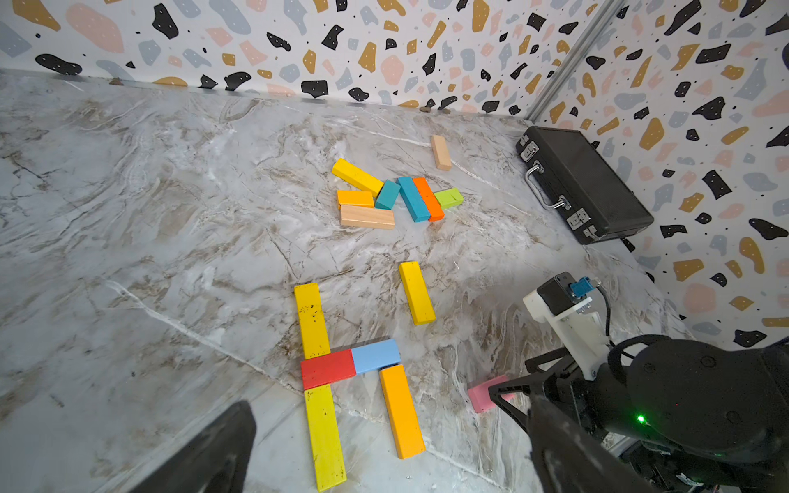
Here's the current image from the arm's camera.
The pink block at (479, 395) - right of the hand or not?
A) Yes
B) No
A
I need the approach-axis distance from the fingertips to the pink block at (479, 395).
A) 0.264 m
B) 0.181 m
B
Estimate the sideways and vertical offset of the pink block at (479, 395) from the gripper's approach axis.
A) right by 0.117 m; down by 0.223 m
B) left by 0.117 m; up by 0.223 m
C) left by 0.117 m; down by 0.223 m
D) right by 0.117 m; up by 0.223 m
A
